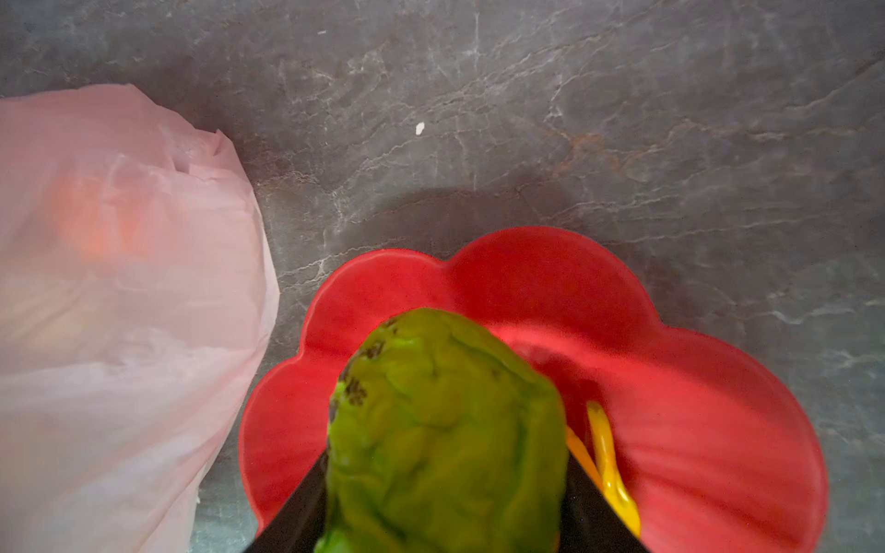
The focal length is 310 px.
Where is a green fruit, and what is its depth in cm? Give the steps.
Position in the image: (450, 454)
Endpoints: (329, 426), (567, 451)
Span in the image = √((567 − 329)² + (451 − 426)²) = 239 px
Real span ≈ 5.6 cm
Distance from the camera = focal length × real span ÷ span in the image = 310 × 5.6 ÷ 239 = 7.3 cm
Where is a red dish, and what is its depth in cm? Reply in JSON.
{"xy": [720, 459], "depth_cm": 12.8}
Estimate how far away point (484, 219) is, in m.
0.186
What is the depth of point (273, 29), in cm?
22.4
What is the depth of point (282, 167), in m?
0.220
